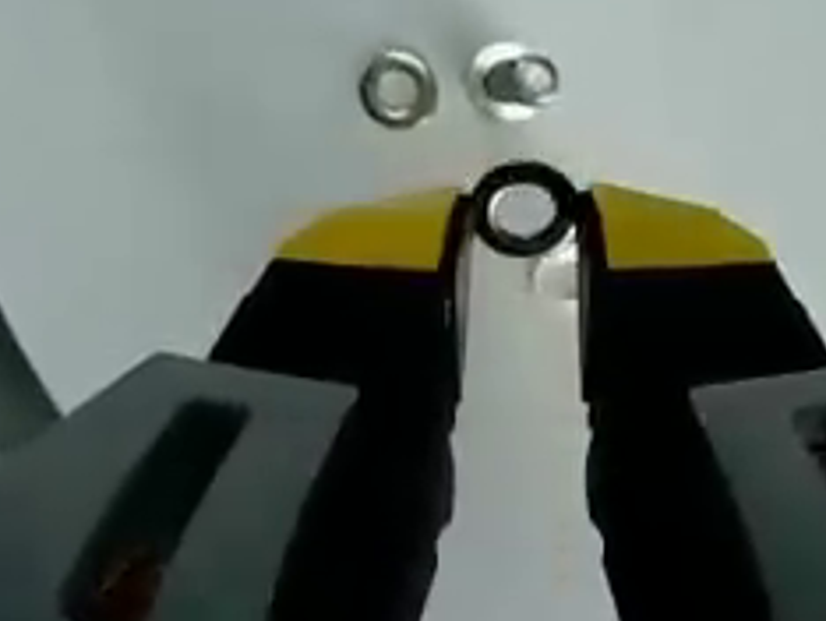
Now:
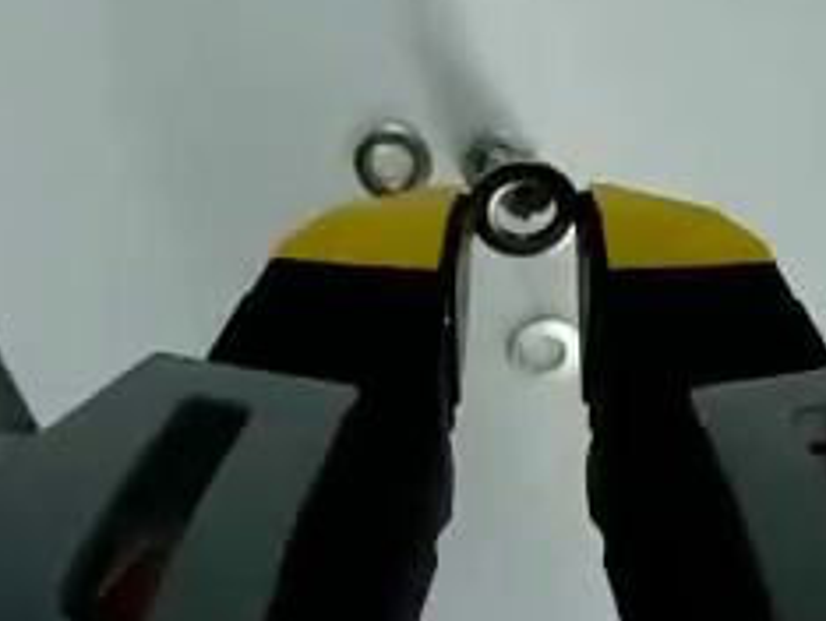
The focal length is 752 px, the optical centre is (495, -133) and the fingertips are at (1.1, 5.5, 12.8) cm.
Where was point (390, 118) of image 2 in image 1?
[392, 44]
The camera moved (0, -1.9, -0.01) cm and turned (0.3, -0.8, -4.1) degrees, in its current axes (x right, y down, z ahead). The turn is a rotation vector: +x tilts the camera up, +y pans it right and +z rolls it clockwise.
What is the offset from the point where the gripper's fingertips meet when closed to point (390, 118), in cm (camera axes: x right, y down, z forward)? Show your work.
Same point in image 1: (392, 44)
Lens distortion: too large to triangulate
Depth ≈ 17.9 cm
Right of the camera ≈ -2.6 cm
Down from the camera ≈ 6.3 cm
From the fingertips = (right, down, depth) − fingertips = (-2.6, 6.3, 17.9) − (1.1, 5.5, 12.8) = (-3.7, 0.8, 5.1) cm
Between the fingers? no
